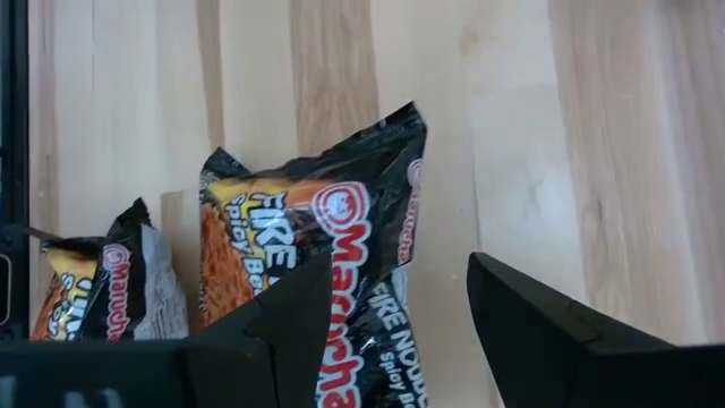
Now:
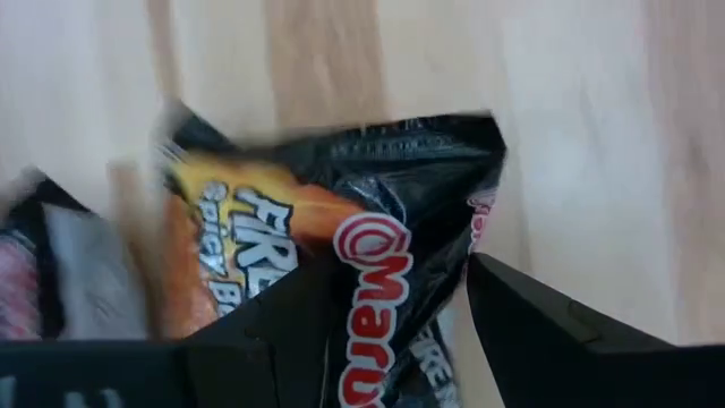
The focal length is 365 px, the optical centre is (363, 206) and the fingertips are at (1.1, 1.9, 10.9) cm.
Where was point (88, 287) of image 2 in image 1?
[157, 283]
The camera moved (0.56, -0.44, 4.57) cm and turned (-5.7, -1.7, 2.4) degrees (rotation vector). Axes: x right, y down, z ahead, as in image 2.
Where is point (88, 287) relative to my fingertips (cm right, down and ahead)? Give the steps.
Match in image 1: (157, 283)
Lens distortion: small
Without the rotation = (157, 283) rotated by (5.7, 1.7, -2.4) degrees = (177, 253)
Shift in x = 177 - 88 = 89 px
Pixels from centre = 177 - 363 = -186 px
Depth = (focal length · move right - pixels from centre · move ahead) / shift = (365 · 0.56 - (-186) · 4.57) / 89 = (204.4 - (-850.02)) / 89 = 1054.42 / 89 = 11.8 cm
Right of the camera = (x - centre x) · depth / focal length = (88 - 363) · 11.8 / 365 = -8.9 cm
Down from the camera = (y - centre y) · depth / focal length = (287 - 206) · 11.8 / 365 = 2.6 cm
From the fingertips = (right, down, depth) - fingertips = (-8.9, 2.6, 11.8) - (1.1, 1.9, 10.9) = (-10.0, 0.7, 0.9) cm
Between the fingers? no
